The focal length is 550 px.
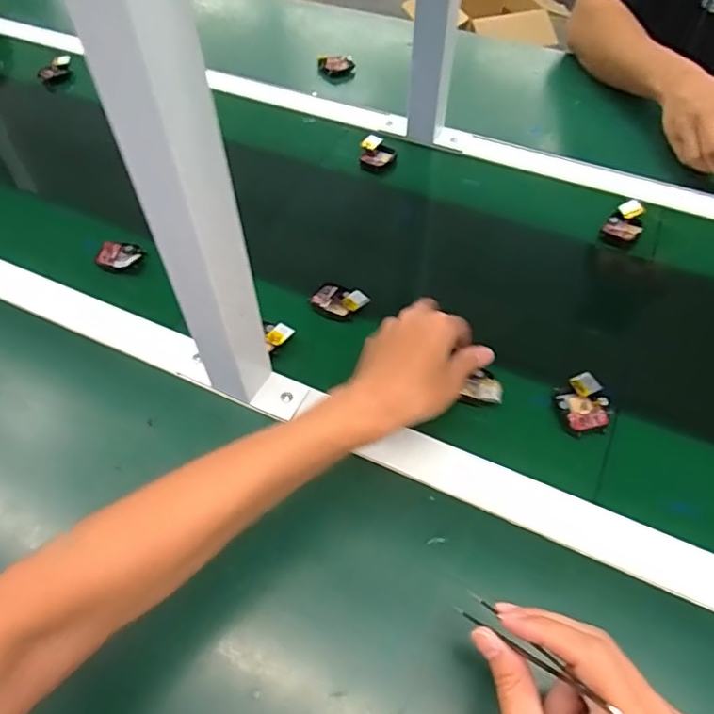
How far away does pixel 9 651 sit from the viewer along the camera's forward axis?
0.849 ft

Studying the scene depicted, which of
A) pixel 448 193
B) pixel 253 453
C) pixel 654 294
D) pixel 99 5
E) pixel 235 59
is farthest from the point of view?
pixel 654 294

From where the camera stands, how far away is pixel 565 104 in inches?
31.41

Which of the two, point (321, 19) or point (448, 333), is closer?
point (448, 333)

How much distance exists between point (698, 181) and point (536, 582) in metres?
0.572

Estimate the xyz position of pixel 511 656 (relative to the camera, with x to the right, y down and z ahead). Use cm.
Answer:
(8.3, 16.0, 29.7)

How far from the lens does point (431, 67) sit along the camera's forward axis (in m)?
0.644

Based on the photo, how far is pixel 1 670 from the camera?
0.837 ft

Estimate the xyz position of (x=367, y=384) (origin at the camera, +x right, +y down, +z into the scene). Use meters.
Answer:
(0.008, 0.020, 0.398)

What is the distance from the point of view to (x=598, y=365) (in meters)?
1.292

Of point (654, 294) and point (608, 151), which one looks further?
point (654, 294)

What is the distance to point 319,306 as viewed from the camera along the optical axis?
0.535 metres

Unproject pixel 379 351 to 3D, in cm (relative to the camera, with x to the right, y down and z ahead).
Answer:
(1.7, -0.4, 42.6)

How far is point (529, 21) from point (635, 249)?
5.176 ft

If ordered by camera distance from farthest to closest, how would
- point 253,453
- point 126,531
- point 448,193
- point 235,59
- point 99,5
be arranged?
point 235,59, point 448,193, point 253,453, point 126,531, point 99,5

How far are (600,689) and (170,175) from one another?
1.089 feet

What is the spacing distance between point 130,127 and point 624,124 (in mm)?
698

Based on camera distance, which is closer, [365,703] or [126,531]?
[126,531]

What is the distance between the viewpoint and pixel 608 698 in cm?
24.9

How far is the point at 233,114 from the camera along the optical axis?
742mm

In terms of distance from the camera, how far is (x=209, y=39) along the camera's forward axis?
0.859m

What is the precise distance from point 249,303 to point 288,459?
131 mm

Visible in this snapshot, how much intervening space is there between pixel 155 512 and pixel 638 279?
1196 millimetres
